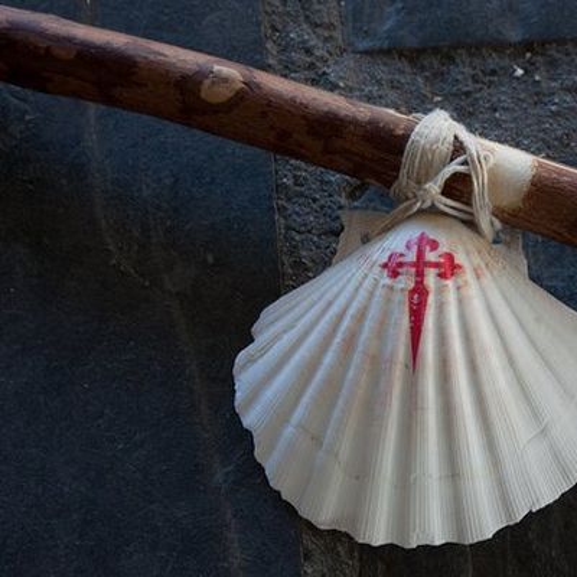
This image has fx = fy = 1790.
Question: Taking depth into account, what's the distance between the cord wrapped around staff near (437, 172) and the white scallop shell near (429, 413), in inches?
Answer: 2.9 in.

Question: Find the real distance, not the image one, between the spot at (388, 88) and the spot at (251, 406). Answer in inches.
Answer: 4.9 in.

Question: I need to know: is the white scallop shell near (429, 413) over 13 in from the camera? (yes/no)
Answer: Yes.

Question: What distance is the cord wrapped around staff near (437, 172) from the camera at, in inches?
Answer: 21.3 in.

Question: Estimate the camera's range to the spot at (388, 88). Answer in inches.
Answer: 24.5 in.

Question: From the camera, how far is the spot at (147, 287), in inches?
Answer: 23.8 in.

